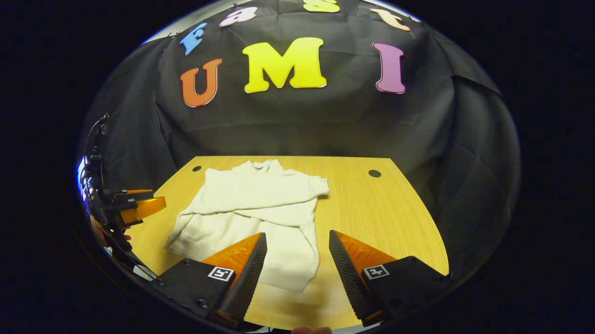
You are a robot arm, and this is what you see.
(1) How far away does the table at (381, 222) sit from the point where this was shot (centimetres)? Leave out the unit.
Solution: 33.4
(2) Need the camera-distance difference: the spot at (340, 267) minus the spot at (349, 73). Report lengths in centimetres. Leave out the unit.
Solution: -36.9
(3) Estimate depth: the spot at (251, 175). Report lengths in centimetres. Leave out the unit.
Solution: 58.1
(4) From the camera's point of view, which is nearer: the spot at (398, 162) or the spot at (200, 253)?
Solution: spot at (200, 253)
